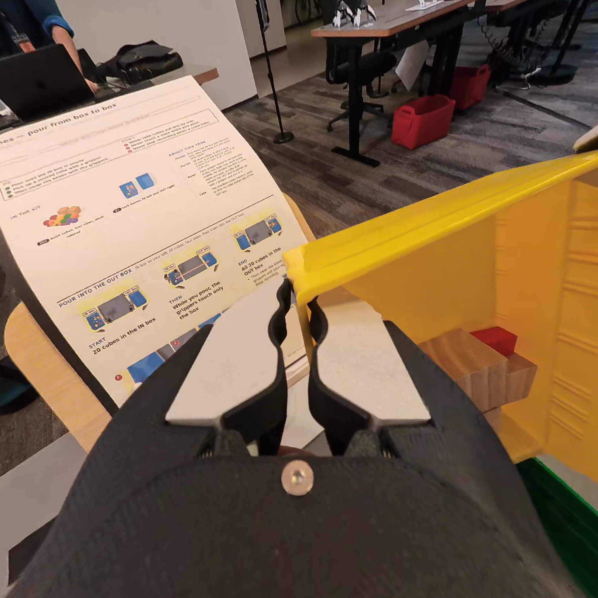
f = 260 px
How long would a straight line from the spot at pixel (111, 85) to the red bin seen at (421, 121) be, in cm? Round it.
216 cm
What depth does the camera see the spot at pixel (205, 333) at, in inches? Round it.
3 in
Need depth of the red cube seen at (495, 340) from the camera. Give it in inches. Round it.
9 in
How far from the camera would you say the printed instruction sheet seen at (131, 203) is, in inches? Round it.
12 in
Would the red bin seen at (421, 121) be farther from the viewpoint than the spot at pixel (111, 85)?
yes
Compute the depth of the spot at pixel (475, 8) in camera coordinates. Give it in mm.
1836 mm
